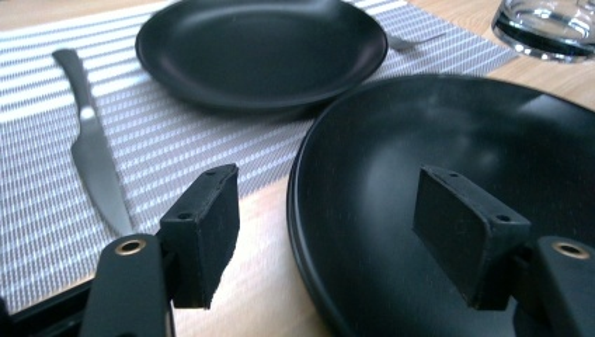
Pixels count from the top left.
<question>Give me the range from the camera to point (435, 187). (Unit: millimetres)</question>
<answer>82 millimeters</answer>
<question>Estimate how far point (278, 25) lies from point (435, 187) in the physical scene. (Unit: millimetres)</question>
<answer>281 millimeters</answer>
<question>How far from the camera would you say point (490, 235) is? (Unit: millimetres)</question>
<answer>63 millimeters</answer>
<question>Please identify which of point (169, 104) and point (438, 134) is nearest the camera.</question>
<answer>point (438, 134)</answer>
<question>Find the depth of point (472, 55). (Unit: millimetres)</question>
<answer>306 millimeters</answer>
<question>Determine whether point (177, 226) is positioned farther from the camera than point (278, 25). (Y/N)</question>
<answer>N</answer>
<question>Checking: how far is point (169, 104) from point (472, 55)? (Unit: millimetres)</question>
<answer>292 millimeters</answer>
